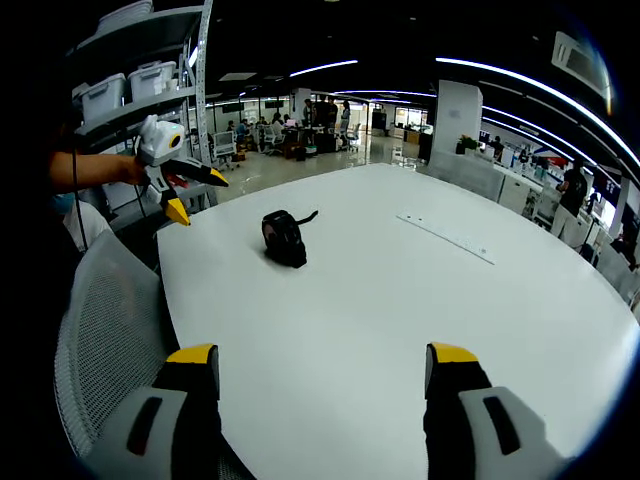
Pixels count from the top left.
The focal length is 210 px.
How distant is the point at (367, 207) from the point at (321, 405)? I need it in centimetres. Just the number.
52.4
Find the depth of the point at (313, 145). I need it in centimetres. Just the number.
466.2
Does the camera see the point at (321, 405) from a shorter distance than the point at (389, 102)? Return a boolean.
true
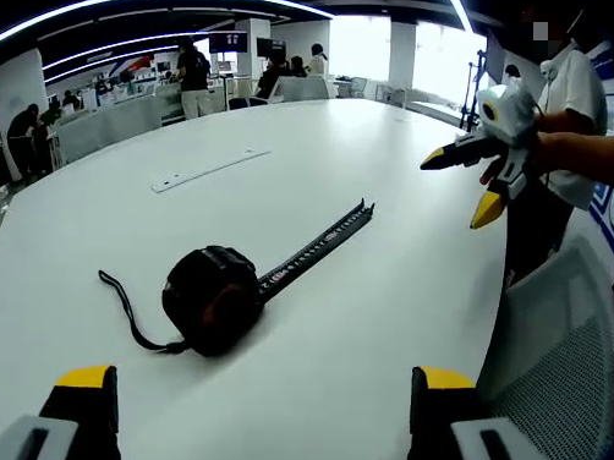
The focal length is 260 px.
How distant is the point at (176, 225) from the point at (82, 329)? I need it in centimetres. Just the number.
21.0
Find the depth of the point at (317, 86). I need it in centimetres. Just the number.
158.7
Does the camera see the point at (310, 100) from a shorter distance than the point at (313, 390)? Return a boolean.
false
